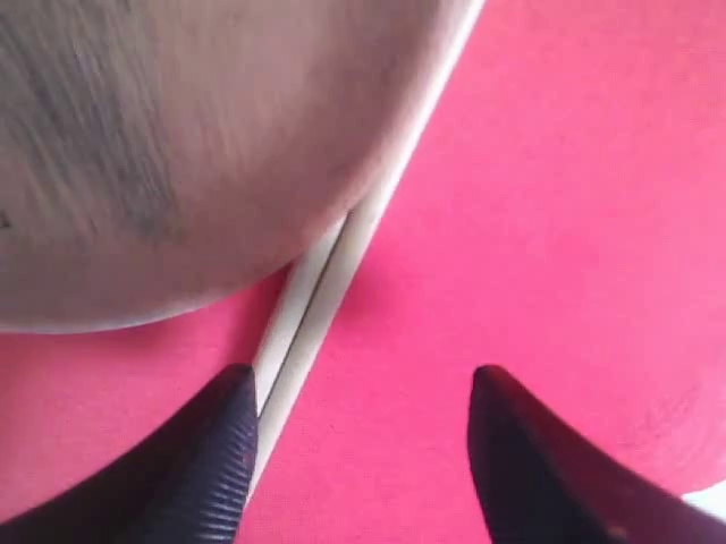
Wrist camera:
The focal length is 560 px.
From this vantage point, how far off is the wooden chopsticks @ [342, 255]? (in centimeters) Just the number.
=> 12.1
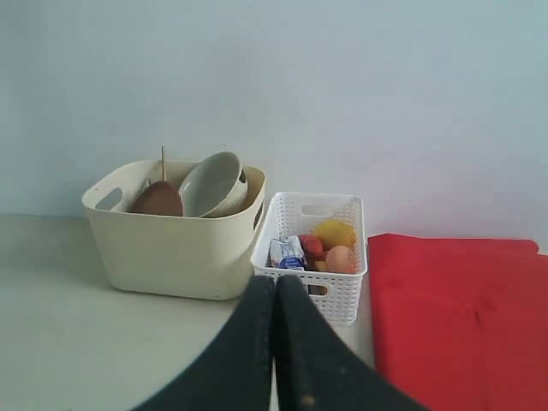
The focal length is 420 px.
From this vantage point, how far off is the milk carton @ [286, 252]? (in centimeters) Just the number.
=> 61.6
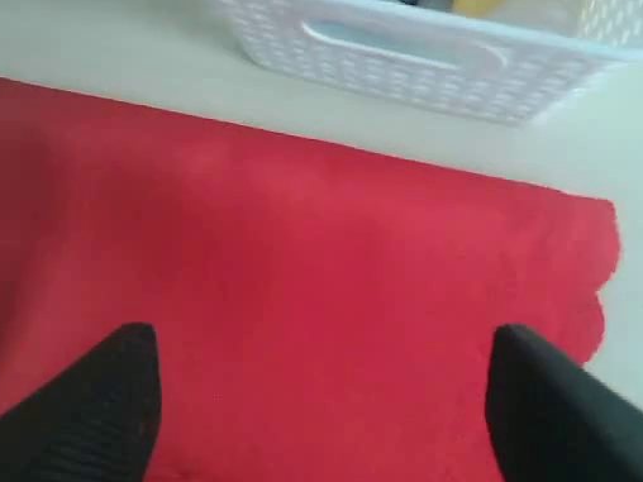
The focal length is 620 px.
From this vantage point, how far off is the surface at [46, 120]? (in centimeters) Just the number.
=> 23.9
